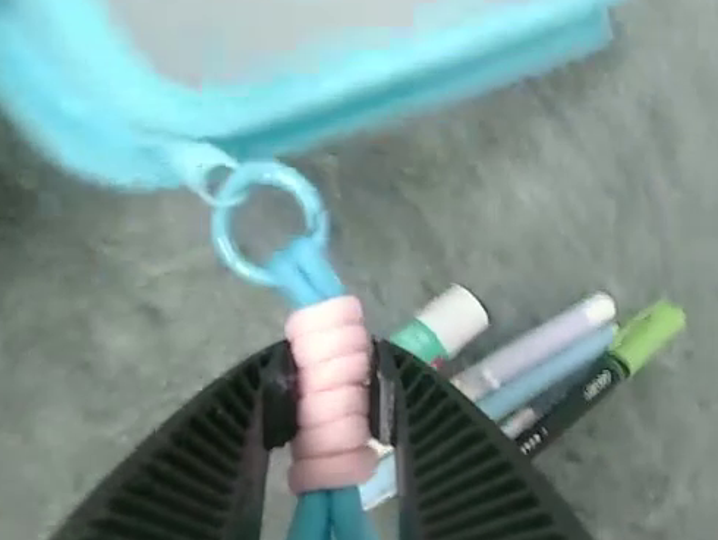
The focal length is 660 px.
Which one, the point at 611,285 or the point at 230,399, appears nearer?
the point at 230,399

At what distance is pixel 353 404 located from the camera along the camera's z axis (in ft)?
0.416

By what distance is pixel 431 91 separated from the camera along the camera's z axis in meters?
0.277

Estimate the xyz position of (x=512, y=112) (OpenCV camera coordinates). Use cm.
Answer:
(6.9, -7.1, 29.3)

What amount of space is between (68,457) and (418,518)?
0.180 meters

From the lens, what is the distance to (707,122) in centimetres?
31.8

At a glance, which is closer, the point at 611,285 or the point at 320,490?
the point at 320,490

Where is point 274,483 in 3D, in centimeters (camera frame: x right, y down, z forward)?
(-3.1, 7.8, 24.3)

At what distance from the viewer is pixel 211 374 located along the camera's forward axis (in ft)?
0.799

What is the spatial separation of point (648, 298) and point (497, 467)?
0.222m

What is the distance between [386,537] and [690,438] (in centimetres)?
14.0

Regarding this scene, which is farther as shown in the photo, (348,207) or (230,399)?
(348,207)

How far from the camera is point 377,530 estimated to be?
24.5cm

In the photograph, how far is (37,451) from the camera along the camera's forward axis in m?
0.230

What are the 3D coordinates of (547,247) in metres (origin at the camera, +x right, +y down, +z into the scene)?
(0.081, -0.010, 0.282)

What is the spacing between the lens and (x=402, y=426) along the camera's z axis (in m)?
0.111

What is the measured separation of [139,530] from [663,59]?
32.4 cm

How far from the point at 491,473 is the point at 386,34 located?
0.701ft

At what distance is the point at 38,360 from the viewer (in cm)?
23.4

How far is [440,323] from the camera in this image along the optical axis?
24.7 centimetres

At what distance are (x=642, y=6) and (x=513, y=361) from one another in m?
0.194

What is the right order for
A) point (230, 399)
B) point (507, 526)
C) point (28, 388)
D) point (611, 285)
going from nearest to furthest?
point (507, 526) → point (230, 399) → point (28, 388) → point (611, 285)

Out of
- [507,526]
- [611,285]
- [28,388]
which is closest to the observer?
[507,526]
